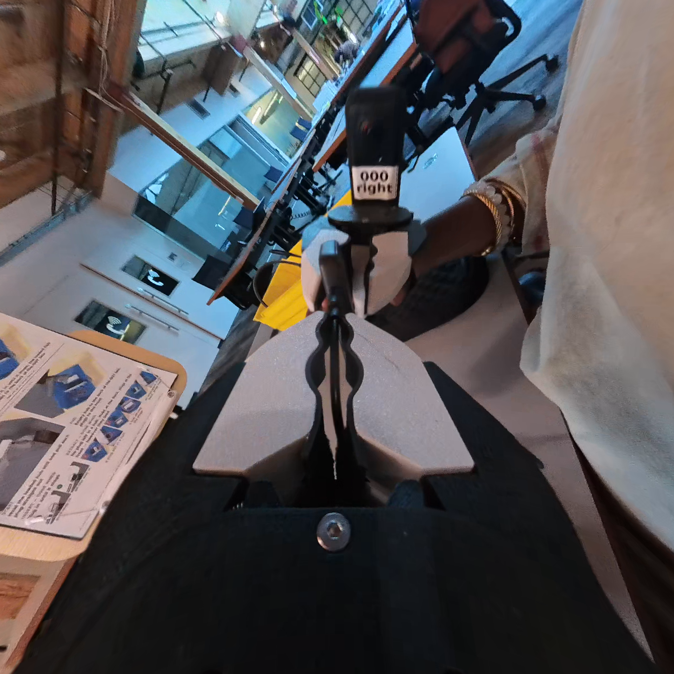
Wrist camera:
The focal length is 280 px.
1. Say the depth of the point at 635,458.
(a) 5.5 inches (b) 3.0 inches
a
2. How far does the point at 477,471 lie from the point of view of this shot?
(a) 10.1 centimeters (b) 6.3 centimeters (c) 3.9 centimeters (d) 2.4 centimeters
b
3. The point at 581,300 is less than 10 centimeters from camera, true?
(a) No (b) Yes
a
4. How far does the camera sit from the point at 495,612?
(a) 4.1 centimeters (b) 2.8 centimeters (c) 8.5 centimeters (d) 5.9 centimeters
a
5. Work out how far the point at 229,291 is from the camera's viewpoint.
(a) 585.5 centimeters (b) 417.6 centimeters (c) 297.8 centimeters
c
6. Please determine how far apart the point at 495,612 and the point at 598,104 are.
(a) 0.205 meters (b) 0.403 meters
a
